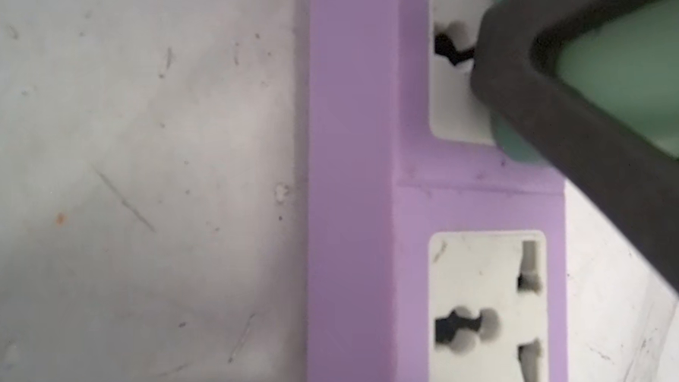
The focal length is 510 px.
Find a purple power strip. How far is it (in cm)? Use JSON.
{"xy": [402, 186], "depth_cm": 9.0}
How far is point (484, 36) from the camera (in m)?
0.093
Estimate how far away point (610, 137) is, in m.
0.069
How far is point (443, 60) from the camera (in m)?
0.095
